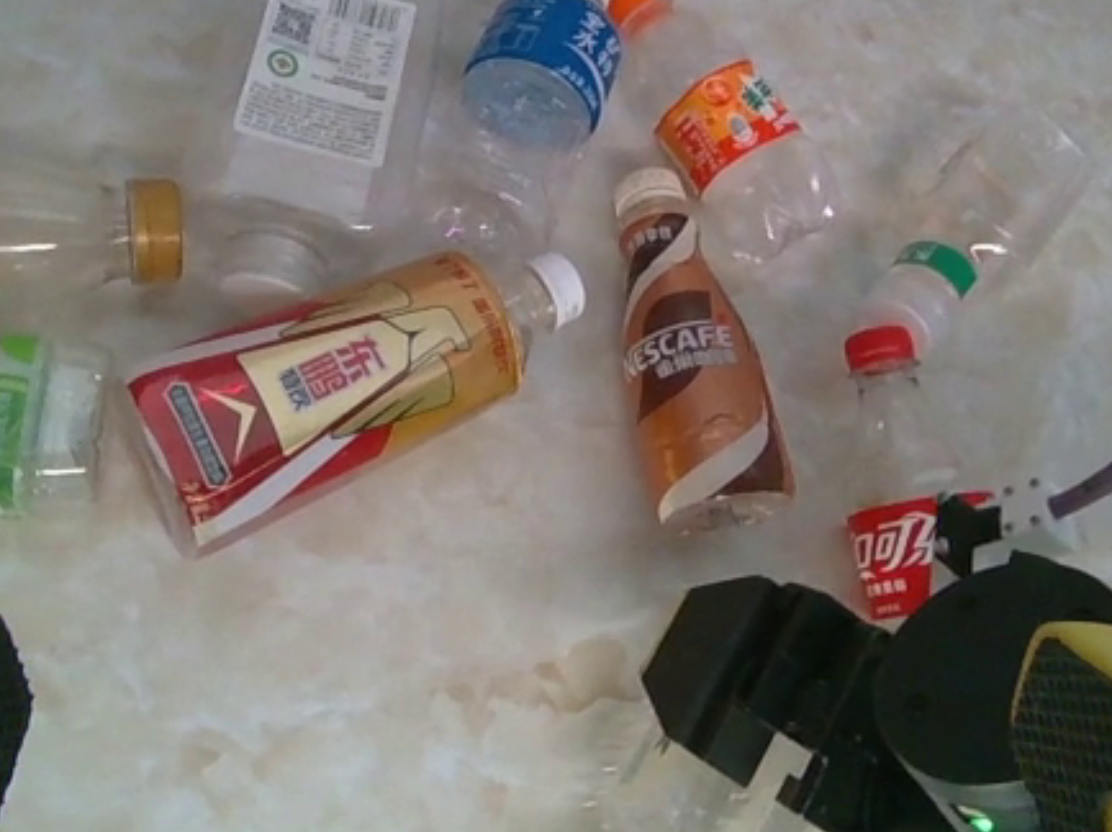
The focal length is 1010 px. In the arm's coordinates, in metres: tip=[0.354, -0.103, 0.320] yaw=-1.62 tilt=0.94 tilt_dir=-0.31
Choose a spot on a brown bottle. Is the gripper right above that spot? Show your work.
Brown bottle: at (707, 424)
Spot straight below the gripper: (227, 745)
Gap right in the image ~ 0.163 m
Gap up in the image ~ 0.116 m
Image right, in the arm's axes = (cos(yaw), sin(yaw)) = (cos(-1.62), sin(-1.62)) = (-0.049, -0.999)
Image up, in the arm's axes = (-sin(yaw), cos(yaw)) = (0.999, -0.049)
Move = gap right * image right + gap up * image up = 0.163 * (-0.049, -0.999) + 0.116 * (0.999, -0.049) = (0.108, -0.169) m
New position = tip + move = (0.354, -0.103) + (0.108, -0.169) = (0.462, -0.272) m
Length of the move = sqrt(0.108**2 + (-0.169)**2) = 0.201 m
Lined up (within 0.02 m)? 0.201 >= 0.02, so no
